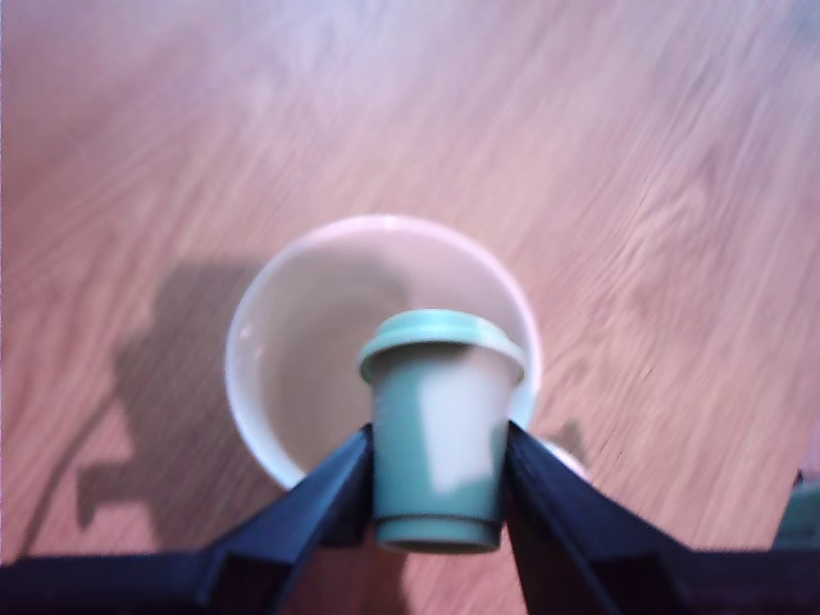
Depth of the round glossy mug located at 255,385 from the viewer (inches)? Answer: 6.0 inches
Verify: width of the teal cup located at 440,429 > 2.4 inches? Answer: no
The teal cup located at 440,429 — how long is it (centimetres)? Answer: 4.5 centimetres
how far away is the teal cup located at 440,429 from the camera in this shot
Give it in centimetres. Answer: 10.4 centimetres
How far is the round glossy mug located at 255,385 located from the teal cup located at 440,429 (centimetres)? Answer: 6.7 centimetres
